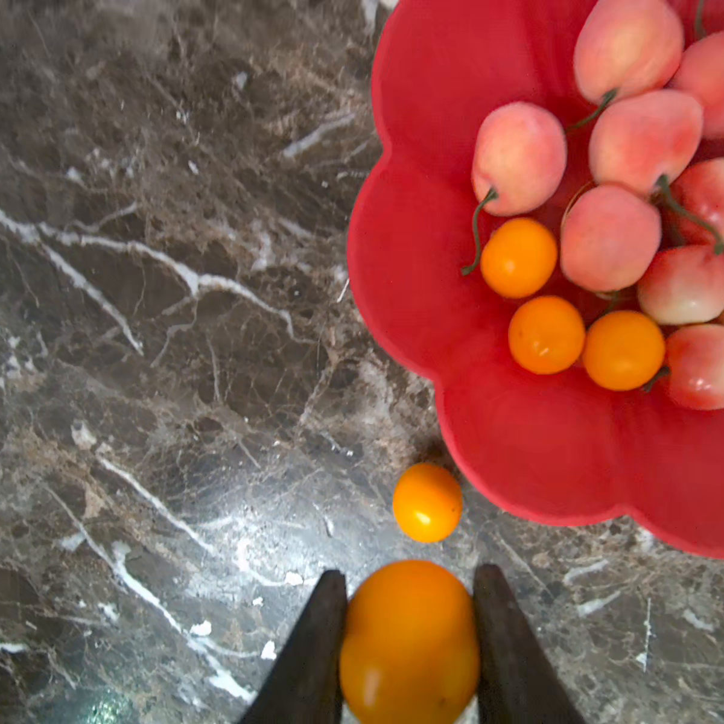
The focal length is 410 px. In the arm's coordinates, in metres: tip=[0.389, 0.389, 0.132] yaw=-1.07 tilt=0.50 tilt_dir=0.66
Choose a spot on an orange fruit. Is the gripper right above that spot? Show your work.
Orange fruit: at (408, 640)
Going straight down, the gripper lands at: (412, 591)
Error right in the picture ≈ 0.001 m
Error up in the picture ≈ 0.000 m
Picture right, in the arm's axes = (cos(yaw), sin(yaw)) = (cos(-1.07), sin(-1.07)) = (0.480, -0.877)
Picture up, in the arm's axes = (-sin(yaw), cos(yaw)) = (0.877, 0.480)
Move = error right × picture right + error up × picture up = 0.001 × (0.480, -0.877) + 0.000 × (0.877, 0.480) = (0.000, -0.001) m
Goal = tip + move = (0.389, 0.389) + (0.000, -0.001) = (0.389, 0.388) m
Length of the move = √(0.000² + (-0.001)²) = 0.001 m
Lined up (within 0.02 m)? 0.001 < 0.02, so yes
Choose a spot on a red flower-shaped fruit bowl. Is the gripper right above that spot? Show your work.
Red flower-shaped fruit bowl: at (554, 451)
Going straight down, the gripper lands at: (412, 591)
Error right in the picture ≈ 0.054 m
Error up in the picture ≈ 0.017 m
Picture right, in the arm's axes = (cos(yaw), sin(yaw)) = (cos(-1.07), sin(-1.07)) = (0.480, -0.877)
Picture up, in the arm's axes = (-sin(yaw), cos(yaw)) = (0.877, 0.480)
Move = error right × picture right + error up × picture up = 0.054 × (0.480, -0.877) + 0.017 × (0.877, 0.480) = (0.041, -0.039) m
Goal = tip + move = (0.389, 0.389) + (0.041, -0.039) = (0.430, 0.350) m
Length of the move = √(0.041² + (-0.039)²) = 0.057 m
Lined up (within 0.02 m)? 0.057 ≥ 0.02, so no
